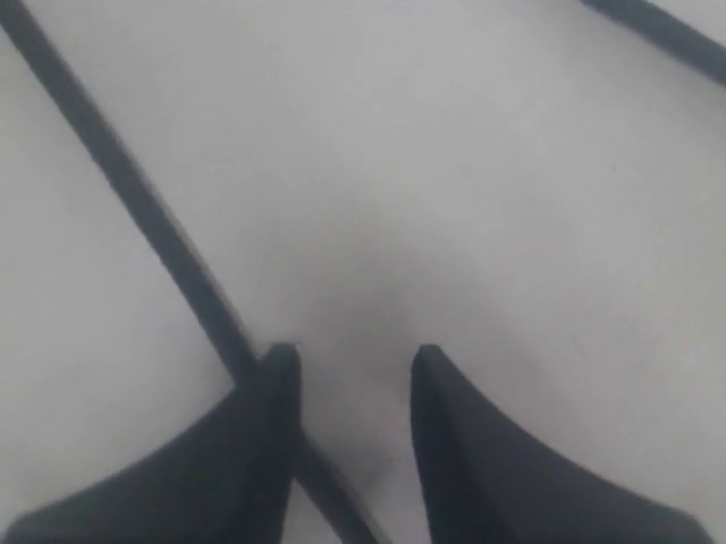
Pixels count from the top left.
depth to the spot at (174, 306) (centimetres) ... 12.9
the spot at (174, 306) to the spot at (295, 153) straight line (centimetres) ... 4.5
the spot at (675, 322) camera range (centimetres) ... 14.0
